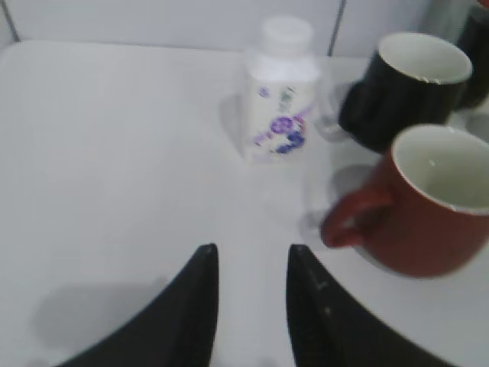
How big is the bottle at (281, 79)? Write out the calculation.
Actual span ≈ 12.1 cm
Edges: (276, 160), (286, 16)
Span in pixels = √((286 − 276)² + (160 − 16)²) = 144 px
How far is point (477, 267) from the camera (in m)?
0.289
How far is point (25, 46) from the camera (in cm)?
45.4
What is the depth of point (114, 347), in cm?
6.6
